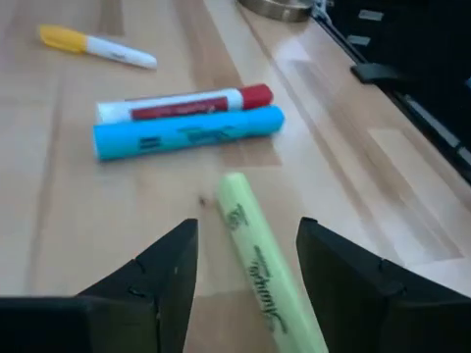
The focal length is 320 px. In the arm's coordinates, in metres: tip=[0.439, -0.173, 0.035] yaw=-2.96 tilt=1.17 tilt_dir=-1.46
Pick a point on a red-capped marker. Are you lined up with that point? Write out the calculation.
Red-capped marker: at (184, 103)
Going straight down, the gripper lands at: (230, 290)
Gap right in the picture ≈ -0.030 m
Gap up in the picture ≈ 0.104 m
Picture right, in the arm's axes = (cos(yaw), sin(yaw)) = (cos(-2.96), sin(-2.96)) = (-0.984, -0.181)
Picture up, in the arm's axes = (-sin(yaw), cos(yaw)) = (0.181, -0.984)
Move = gap right · picture right + gap up · picture up = -0.030 · (-0.984, -0.181) + 0.104 · (0.181, -0.984) = (0.048, -0.097) m
Target = tip + move = (0.439, -0.173) + (0.048, -0.097) = (0.487, -0.270) m
Length of the move = √(0.048² + (-0.097)²) = 0.108 m
Lined up (within 0.02 m)? 0.108 ≥ 0.02, so no
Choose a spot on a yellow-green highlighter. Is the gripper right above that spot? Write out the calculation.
Yellow-green highlighter: at (255, 260)
Going straight down, the gripper lands at: (230, 290)
Gap right in the picture ≈ 0.008 m
Gap up in the picture ≈ 0.007 m
Picture right, in the arm's axes = (cos(yaw), sin(yaw)) = (cos(-2.96), sin(-2.96)) = (-0.984, -0.181)
Picture up, in the arm's axes = (-sin(yaw), cos(yaw)) = (0.181, -0.984)
Move = gap right · picture right + gap up · picture up = 0.008 · (-0.984, -0.181) + 0.007 · (0.181, -0.984) = (-0.007, -0.008) m
Target = tip + move = (0.439, -0.173) + (-0.007, -0.008) = (0.432, -0.181) m
Length of the move = √((-0.007)² + (-0.008)²) = 0.011 m
Lined up (within 0.02 m)? 0.011 < 0.02, so yes
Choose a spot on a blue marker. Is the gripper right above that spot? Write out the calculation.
Blue marker: at (189, 132)
Going straight down, the gripper lands at: (230, 290)
Gap right in the picture ≈ -0.025 m
Gap up in the picture ≈ 0.083 m
Picture right, in the arm's axes = (cos(yaw), sin(yaw)) = (cos(-2.96), sin(-2.96)) = (-0.984, -0.181)
Picture up, in the arm's axes = (-sin(yaw), cos(yaw)) = (0.181, -0.984)
Move = gap right · picture right + gap up · picture up = -0.025 · (-0.984, -0.181) + 0.083 · (0.181, -0.984) = (0.040, -0.077) m
Target = tip + move = (0.439, -0.173) + (0.040, -0.077) = (0.479, -0.250) m
Length of the move = √(0.040² + (-0.077)²) = 0.087 m
Lined up (within 0.02 m)? 0.087 ≥ 0.02, so no
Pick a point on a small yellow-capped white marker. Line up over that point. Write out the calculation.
Small yellow-capped white marker: at (97, 43)
Going straight down, the gripper lands at: (230, 290)
Gap right in the picture ≈ -0.099 m
Gap up in the picture ≈ 0.169 m
Picture right, in the arm's axes = (cos(yaw), sin(yaw)) = (cos(-2.96), sin(-2.96)) = (-0.984, -0.181)
Picture up, in the arm's axes = (-sin(yaw), cos(yaw)) = (0.181, -0.984)
Move = gap right · picture right + gap up · picture up = -0.099 · (-0.984, -0.181) + 0.169 · (0.181, -0.984) = (0.128, -0.148) m
Target = tip + move = (0.439, -0.173) + (0.128, -0.148) = (0.567, -0.321) m
Length of the move = √(0.128² + (-0.148)²) = 0.196 m
Lined up before moving (within 0.02 m)? 0.196 ≥ 0.02, so no
